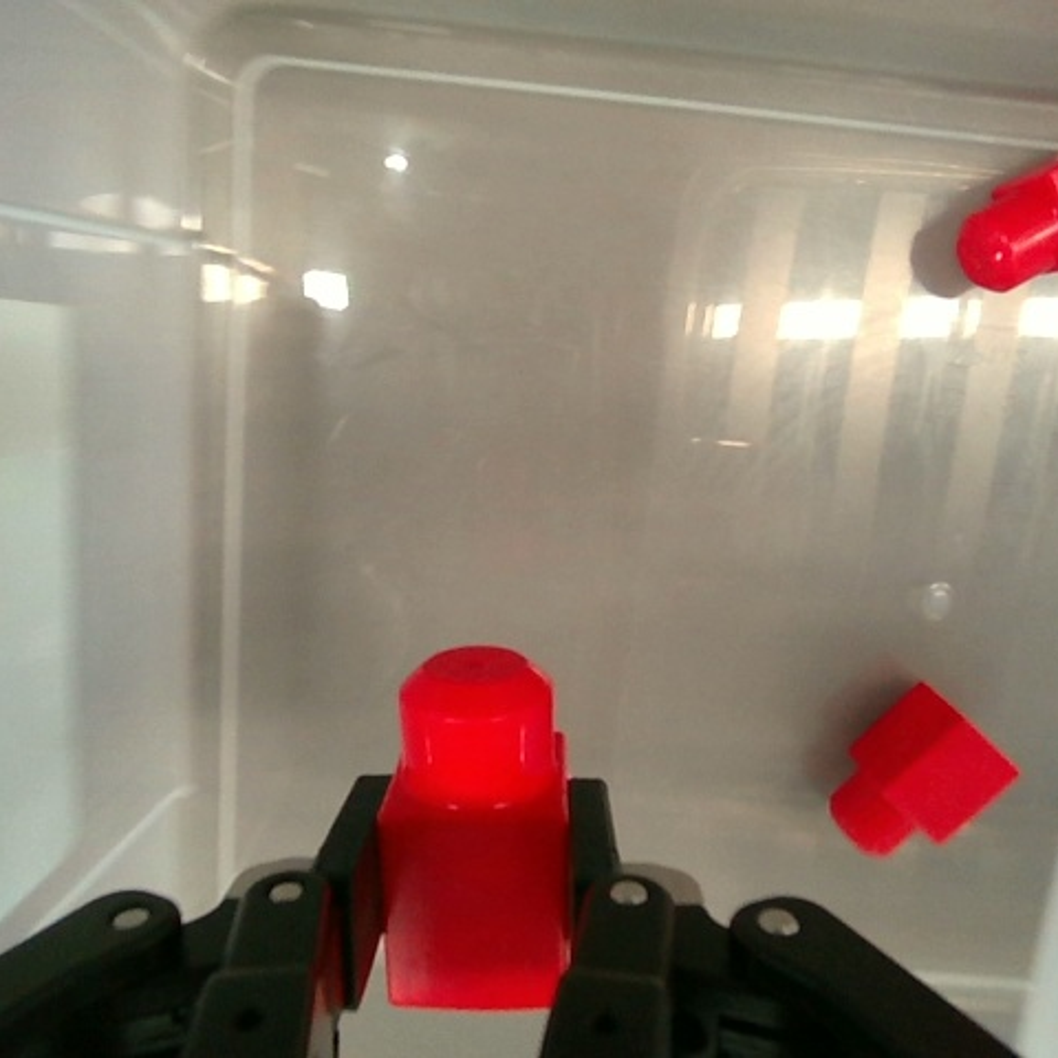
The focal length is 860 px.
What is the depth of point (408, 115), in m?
0.264
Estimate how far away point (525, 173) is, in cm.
26.7
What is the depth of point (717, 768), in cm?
31.3
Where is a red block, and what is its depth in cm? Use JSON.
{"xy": [933, 772], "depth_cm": 27.9}
